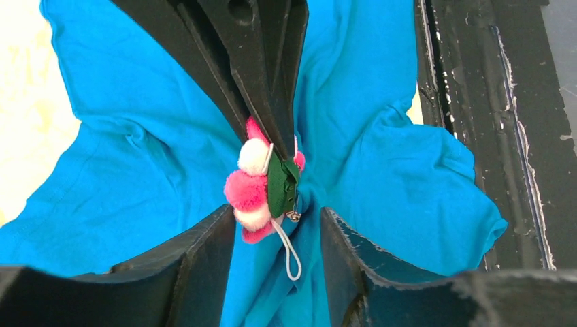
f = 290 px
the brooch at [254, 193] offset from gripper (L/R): 0.010 m to the left
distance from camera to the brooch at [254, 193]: 0.129 m
